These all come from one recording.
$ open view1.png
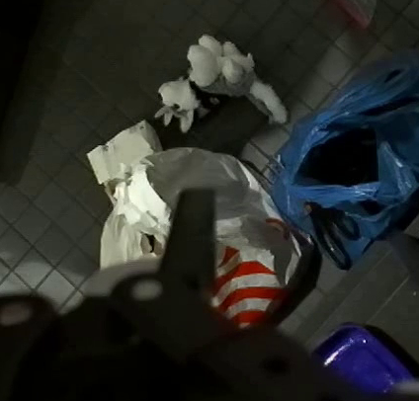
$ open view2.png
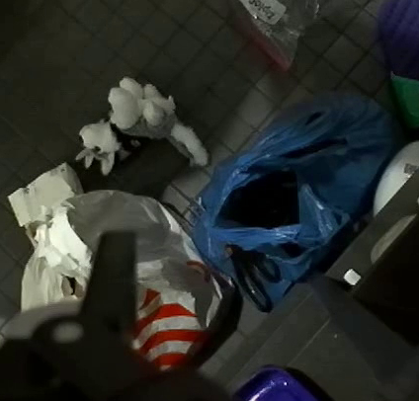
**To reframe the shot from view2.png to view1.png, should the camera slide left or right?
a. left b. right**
a

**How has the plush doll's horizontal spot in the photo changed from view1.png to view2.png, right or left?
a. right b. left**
b

